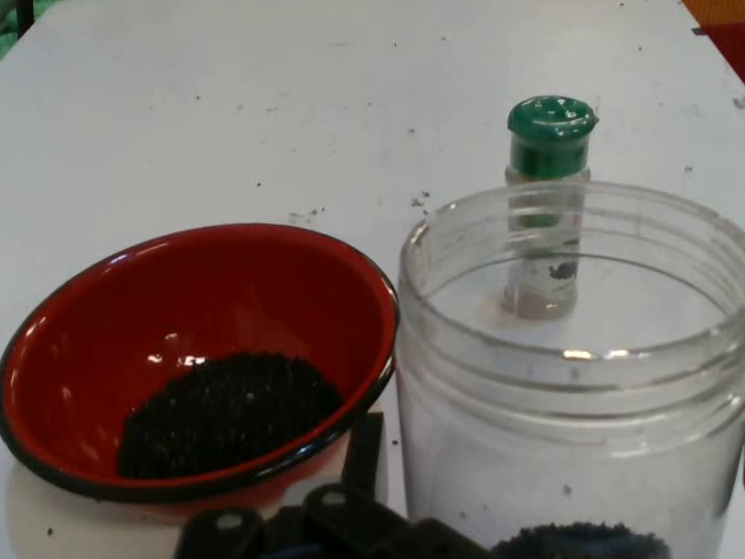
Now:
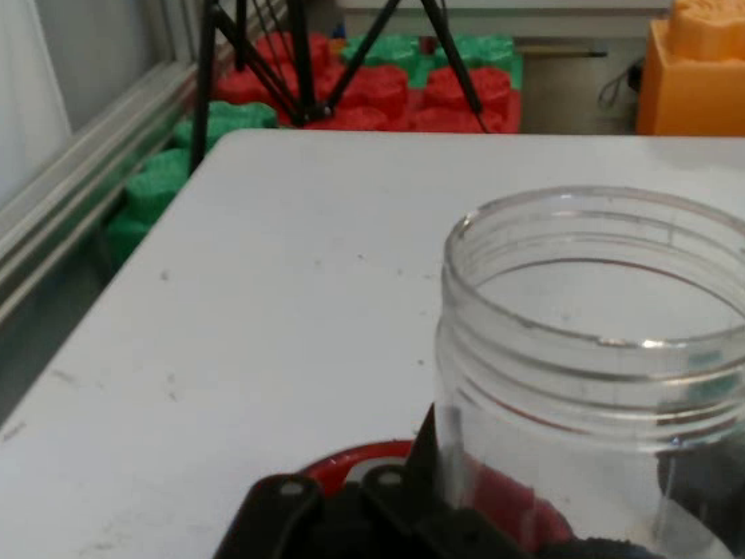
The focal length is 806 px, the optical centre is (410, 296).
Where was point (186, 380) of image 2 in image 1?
[4, 231]
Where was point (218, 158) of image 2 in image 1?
[45, 28]
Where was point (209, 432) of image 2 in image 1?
[28, 276]
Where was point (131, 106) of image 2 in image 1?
out of view
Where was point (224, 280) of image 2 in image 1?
[48, 136]
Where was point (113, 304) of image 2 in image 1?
out of view
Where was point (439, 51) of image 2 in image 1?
out of view
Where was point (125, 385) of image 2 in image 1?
out of view
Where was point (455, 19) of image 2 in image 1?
out of view
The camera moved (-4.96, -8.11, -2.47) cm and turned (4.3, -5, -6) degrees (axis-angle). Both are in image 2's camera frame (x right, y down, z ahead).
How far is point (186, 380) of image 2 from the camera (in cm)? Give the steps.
Same point in image 1: (4, 231)
Lens distortion: small
Without the rotation = (4, 231) rotated by (-4.3, 5, 6) degrees = (96, 256)
Disparity in y = 256 − 380 = -124 px
Pixels from centre = 256 − 296 = -40 px
Depth = (focal length × move down − pixels from centre × move ahead) / disparity = (806 × (-8.11) − (-40) × (-2.47)) / (-124) = (-6536.66 − 98.8) / (-124) = -6635.46 / (-124) = 53.5 cm
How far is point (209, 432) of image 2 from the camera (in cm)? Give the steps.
Same point in image 1: (28, 276)
Lens distortion: small
Without the rotation = (28, 276) rotated by (-4.3, 5, 6) degrees = (112, 301)
Disparity in y = 301 − 432 = -131 px
Pixels from centre = 301 − 296 = 5 px
Depth = (focal length × move down − pixels from centre × move ahead) / disparity = (806 × (-8.11) − 5 × (-2.47)) / (-131) = (-6536.66 − (-12.35)) / (-131) = -6524.31 / (-131) = 49.8 cm
